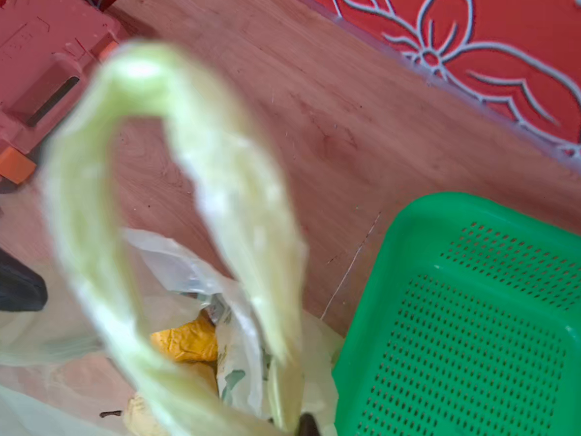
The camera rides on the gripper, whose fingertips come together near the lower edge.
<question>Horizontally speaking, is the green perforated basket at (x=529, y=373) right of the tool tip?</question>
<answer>yes</answer>
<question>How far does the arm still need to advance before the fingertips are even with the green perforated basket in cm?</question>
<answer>Estimated 19.0 cm.</answer>
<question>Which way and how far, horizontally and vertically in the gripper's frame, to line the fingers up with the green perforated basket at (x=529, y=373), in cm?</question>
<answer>You'd move 24.4 cm right and 17.3 cm down.</answer>
